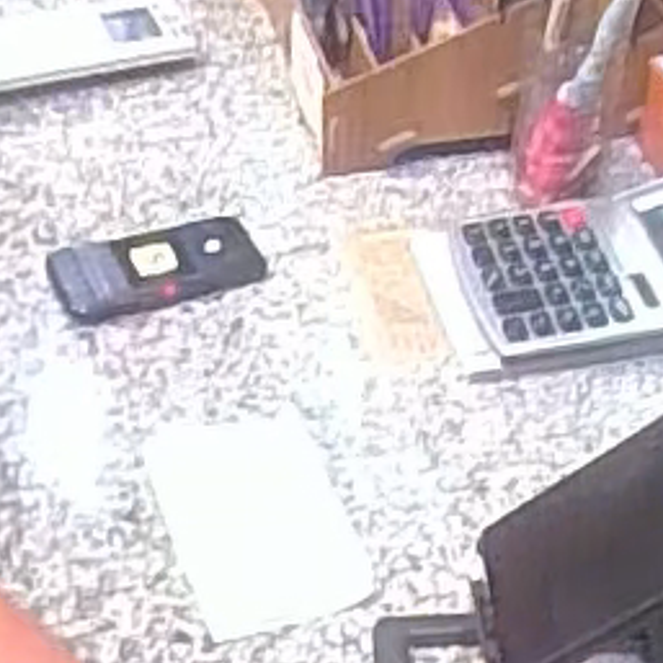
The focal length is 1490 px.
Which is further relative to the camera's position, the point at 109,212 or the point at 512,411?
the point at 109,212

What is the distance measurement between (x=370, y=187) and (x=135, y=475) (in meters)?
0.229

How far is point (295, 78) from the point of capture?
85.3 cm

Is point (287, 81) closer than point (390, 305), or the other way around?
point (390, 305)

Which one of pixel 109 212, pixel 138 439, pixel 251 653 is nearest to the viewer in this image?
pixel 251 653

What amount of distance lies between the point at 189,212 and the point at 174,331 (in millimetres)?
95

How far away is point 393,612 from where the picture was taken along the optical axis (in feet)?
2.026

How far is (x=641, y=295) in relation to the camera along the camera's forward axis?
2.377 feet

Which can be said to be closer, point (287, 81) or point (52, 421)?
point (52, 421)

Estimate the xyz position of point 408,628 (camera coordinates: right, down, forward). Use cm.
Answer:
(3.2, 12.2, 60.6)

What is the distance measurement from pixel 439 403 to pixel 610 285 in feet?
0.359

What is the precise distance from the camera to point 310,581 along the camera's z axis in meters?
0.630

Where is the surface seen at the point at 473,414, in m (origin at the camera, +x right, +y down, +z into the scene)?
(0.067, 0.039, 0.698)

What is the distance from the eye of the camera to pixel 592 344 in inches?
28.18

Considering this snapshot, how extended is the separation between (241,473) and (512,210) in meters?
0.218

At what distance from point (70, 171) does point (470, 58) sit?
0.222 metres

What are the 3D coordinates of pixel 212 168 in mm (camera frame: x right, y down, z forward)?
(-64, -88, 830)

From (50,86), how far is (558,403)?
353 millimetres

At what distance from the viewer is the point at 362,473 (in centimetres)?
67.3

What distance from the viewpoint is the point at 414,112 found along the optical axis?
80.6cm

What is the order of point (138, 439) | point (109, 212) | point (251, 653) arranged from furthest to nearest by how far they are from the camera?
point (109, 212) > point (138, 439) > point (251, 653)

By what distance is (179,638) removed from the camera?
61.2 centimetres

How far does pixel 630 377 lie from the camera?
714 mm
